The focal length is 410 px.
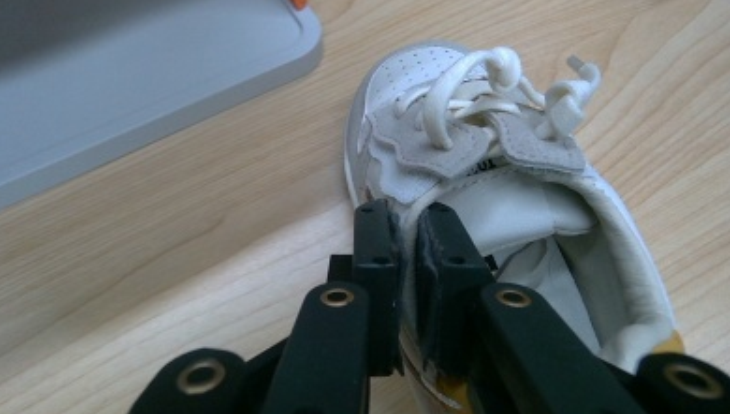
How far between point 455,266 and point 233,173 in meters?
0.134

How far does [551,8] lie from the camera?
0.755 ft

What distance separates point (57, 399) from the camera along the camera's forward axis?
0.473 feet

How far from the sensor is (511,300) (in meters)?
0.073

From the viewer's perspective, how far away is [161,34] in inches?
8.17

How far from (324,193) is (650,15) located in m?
0.210

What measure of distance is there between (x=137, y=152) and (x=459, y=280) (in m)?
0.171

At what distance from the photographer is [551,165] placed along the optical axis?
98 mm

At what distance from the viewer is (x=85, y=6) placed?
217 millimetres

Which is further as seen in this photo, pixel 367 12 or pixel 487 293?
pixel 367 12

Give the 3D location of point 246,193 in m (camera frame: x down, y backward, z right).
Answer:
(-0.006, -0.180, -0.053)

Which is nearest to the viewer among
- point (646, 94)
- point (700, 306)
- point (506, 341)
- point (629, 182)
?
point (506, 341)

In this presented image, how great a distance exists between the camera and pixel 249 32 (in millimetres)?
207

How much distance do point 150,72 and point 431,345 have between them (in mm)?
190

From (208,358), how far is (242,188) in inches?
5.02

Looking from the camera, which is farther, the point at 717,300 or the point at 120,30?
the point at 120,30

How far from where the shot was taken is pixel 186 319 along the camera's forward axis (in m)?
0.157

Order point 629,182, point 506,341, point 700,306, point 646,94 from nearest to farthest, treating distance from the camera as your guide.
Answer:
point 506,341
point 700,306
point 629,182
point 646,94

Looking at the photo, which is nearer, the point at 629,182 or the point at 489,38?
the point at 629,182

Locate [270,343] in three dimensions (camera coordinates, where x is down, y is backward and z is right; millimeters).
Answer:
(52, -153, -36)

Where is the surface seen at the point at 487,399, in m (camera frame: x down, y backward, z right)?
(0.033, -0.069, 0.021)

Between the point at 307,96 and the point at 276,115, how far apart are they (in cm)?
1.9

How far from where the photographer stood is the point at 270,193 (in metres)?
0.180
